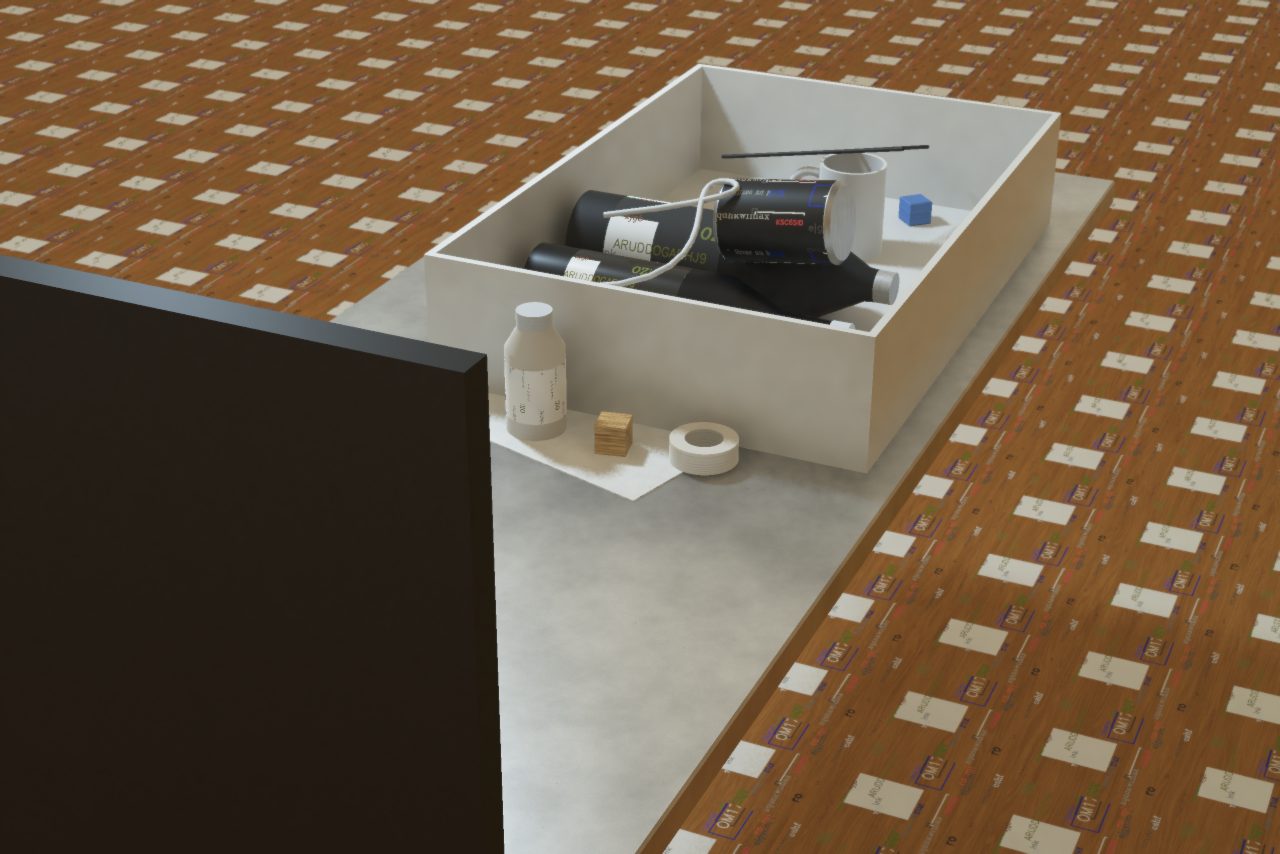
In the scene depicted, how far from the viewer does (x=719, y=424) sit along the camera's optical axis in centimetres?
162.5

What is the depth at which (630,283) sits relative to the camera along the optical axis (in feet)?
5.531

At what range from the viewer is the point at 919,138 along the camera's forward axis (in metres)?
2.093

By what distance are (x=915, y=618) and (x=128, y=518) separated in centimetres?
202.4

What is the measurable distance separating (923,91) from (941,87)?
0.197ft

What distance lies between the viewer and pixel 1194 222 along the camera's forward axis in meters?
4.237

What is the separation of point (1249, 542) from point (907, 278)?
133.5 centimetres

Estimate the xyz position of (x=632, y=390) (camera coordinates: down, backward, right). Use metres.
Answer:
(-0.030, -1.654, -0.006)

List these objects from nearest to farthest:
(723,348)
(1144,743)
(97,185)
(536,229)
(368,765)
(368,765) → (723,348) → (536,229) → (1144,743) → (97,185)

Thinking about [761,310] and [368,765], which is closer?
[368,765]

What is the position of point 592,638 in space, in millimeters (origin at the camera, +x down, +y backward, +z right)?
(147, -1380, -33)

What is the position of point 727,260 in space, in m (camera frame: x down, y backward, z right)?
(-0.149, -1.785, 0.078)

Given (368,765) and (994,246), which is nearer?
(368,765)

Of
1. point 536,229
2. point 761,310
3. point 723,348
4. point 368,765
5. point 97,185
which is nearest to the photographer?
point 368,765

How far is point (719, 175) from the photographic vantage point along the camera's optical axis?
2197 millimetres

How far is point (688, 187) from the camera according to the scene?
216.3 centimetres

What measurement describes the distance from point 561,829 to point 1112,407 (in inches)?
95.92

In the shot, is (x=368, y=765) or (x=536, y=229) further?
(x=536, y=229)

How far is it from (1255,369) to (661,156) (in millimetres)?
1852

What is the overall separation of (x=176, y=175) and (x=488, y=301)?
9.758ft

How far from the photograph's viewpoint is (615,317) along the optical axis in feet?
5.351

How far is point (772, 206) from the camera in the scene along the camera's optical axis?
5.685 feet

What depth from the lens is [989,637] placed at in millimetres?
2812
